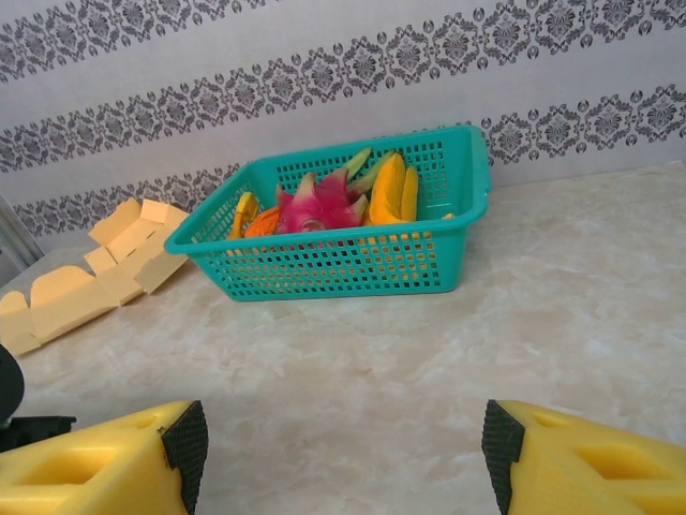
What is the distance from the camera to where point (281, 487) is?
31.0cm

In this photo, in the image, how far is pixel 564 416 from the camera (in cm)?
8.0

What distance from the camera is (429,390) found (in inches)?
13.82

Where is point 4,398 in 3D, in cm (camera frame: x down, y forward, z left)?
(5.2, 16.0, 13.0)

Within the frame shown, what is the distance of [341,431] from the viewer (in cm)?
33.8

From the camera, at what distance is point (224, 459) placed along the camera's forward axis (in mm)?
343

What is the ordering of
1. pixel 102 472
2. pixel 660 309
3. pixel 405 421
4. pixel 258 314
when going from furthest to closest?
pixel 258 314
pixel 660 309
pixel 405 421
pixel 102 472

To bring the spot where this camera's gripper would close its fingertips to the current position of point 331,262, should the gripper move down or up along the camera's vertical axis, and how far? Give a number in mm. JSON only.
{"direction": "up", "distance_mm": 35}

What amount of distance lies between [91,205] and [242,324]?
48.7 centimetres

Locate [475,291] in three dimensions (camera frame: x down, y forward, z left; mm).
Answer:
(30, 440, -138)

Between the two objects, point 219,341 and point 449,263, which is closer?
point 449,263

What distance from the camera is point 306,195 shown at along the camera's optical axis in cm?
48.6

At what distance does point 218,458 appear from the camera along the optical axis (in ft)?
1.133

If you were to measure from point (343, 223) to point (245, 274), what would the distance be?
0.126 metres

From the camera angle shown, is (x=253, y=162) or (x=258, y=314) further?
(x=253, y=162)

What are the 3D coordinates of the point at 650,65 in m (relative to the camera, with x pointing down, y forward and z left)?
(-0.234, 0.497, -0.366)

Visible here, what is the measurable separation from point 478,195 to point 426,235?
0.200 feet

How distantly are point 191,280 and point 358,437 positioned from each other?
0.379 meters

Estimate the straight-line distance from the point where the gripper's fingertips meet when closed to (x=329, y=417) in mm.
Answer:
276

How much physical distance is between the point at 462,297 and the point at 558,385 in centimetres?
13.4

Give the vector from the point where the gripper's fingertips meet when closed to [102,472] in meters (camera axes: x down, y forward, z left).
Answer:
(-0.004, -0.031, 0.037)

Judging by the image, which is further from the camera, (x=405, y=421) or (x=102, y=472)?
(x=405, y=421)

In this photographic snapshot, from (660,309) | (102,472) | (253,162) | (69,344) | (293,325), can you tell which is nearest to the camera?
(102,472)

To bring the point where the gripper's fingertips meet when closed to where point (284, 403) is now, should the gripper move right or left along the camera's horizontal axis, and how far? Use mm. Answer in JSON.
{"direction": "left", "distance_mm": 53}

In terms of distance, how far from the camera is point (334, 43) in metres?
0.550

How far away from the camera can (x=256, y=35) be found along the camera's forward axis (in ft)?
1.845

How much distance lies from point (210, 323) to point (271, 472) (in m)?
0.231
